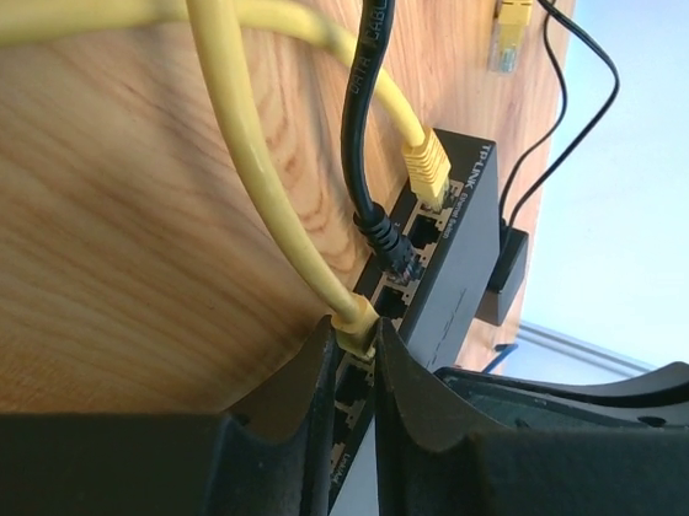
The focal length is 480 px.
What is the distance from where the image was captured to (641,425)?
6.59 inches

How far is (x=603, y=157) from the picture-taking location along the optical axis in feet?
1.613

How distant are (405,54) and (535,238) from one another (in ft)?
1.873

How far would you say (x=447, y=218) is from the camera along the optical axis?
165 millimetres

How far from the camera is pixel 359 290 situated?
162mm

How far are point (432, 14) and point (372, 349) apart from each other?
0.356 feet

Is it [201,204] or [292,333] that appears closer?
[201,204]

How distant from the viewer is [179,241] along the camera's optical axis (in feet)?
0.296

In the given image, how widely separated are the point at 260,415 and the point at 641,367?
946mm

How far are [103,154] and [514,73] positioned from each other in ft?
0.834

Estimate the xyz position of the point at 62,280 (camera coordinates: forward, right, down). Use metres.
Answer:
(0.072, -0.042, 0.003)

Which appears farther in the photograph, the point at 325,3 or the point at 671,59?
the point at 671,59

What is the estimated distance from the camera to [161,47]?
2.97 inches

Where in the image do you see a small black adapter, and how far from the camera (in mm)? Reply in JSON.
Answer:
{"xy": [506, 272], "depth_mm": 287}

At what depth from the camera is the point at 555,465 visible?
0.103ft

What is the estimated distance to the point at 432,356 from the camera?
187 millimetres

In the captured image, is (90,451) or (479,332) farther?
(479,332)

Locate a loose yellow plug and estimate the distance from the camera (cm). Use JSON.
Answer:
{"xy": [512, 20], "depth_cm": 20.6}

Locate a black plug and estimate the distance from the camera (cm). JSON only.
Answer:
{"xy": [389, 238], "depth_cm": 14.5}

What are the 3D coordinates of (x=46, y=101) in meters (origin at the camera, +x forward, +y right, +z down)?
(0.063, -0.039, -0.020)
